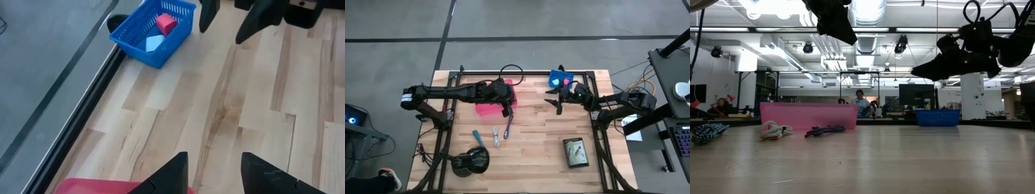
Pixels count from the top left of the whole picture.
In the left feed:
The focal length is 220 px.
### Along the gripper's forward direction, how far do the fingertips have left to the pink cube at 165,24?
About 0.381 m

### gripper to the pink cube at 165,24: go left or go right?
Left

